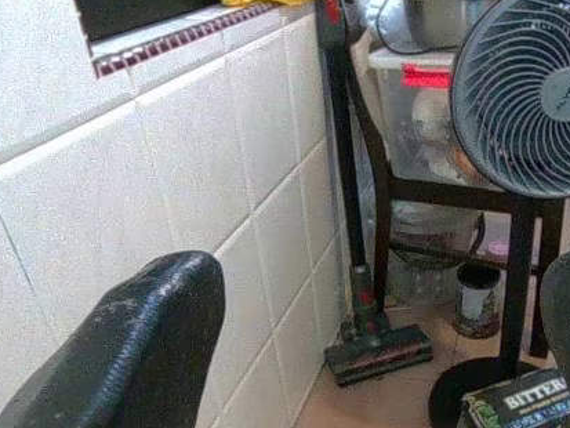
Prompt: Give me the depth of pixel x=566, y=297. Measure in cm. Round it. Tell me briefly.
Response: 9 cm.

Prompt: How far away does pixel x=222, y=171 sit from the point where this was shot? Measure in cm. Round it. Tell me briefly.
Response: Around 72 cm.

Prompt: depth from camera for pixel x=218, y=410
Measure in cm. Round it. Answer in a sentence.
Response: It's roughly 76 cm from the lens.

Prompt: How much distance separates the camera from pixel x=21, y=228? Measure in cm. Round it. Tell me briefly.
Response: 46 cm from the camera.

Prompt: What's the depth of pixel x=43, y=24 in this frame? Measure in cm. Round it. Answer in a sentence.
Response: The depth is 47 cm.

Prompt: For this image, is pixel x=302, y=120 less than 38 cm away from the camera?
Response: No.

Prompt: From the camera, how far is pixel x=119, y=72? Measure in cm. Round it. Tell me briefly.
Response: Estimated at 55 cm.

